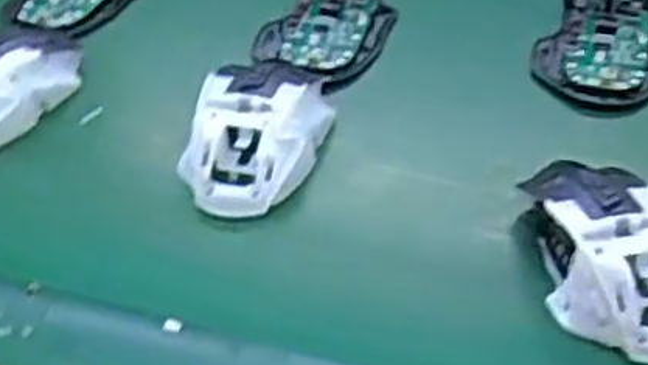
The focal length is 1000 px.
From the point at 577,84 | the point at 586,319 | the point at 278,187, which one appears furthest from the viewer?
the point at 577,84

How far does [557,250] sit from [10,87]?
304 millimetres

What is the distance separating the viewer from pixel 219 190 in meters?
0.50

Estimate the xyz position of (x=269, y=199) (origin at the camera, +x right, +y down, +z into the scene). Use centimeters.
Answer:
(-2.7, 0.8, 49.3)

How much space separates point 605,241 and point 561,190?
4.0 centimetres

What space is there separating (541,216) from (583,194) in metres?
0.02

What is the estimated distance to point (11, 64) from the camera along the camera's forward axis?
0.55 meters

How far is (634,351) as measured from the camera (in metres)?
0.42

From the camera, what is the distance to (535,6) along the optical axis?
634 mm

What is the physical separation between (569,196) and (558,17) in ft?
0.65

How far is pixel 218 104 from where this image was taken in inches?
20.17

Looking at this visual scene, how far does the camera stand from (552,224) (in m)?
0.44

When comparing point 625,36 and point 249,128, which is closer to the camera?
point 249,128

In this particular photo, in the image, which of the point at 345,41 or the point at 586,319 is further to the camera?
the point at 345,41

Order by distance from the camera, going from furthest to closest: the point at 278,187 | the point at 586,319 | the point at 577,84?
1. the point at 577,84
2. the point at 278,187
3. the point at 586,319

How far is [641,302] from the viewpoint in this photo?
0.42 m

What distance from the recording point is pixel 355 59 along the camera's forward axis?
1.910 feet

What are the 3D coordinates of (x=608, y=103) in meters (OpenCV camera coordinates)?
(0.156, -0.044, 0.548)

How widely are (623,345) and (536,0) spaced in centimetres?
28.5

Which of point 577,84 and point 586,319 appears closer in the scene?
point 586,319

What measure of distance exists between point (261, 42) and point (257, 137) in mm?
135

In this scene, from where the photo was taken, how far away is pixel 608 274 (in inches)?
16.57

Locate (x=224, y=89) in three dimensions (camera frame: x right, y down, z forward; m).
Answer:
(-0.052, -0.049, 0.519)
